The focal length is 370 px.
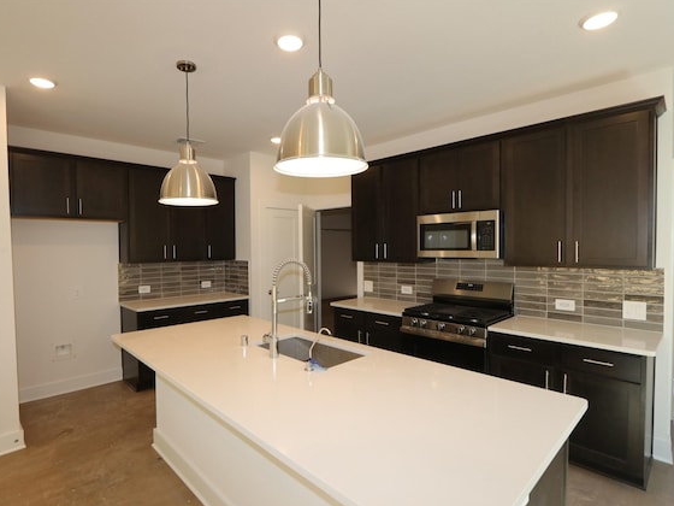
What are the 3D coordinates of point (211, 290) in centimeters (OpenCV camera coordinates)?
(-168, 50, 481)

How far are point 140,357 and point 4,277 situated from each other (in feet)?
4.74

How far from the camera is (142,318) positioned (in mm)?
3650

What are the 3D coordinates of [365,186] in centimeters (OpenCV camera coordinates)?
(29, -70, 389)

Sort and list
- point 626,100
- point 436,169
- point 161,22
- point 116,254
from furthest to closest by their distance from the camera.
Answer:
1. point 116,254
2. point 436,169
3. point 626,100
4. point 161,22

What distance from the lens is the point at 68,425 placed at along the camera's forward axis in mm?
3001

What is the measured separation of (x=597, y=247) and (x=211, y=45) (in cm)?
278

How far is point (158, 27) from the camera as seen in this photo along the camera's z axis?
1880 mm

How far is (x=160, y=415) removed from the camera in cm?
262

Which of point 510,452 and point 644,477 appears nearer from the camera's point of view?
point 510,452

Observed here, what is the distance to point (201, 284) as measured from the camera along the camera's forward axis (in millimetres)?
4707

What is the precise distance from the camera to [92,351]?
3.90 meters

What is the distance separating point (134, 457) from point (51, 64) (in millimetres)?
2699

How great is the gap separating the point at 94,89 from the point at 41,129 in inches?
56.2

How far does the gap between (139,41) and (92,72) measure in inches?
24.1

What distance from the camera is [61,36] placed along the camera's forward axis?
6.34 feet

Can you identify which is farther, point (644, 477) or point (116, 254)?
point (116, 254)

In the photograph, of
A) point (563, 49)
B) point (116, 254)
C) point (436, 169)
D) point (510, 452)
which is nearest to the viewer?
point (510, 452)

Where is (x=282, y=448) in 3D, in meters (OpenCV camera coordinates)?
(-0.17, 0.61, 1.13)

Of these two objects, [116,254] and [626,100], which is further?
[116,254]

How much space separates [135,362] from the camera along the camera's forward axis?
376 centimetres

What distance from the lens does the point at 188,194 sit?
7.04ft

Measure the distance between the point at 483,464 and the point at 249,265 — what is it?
3.76 meters
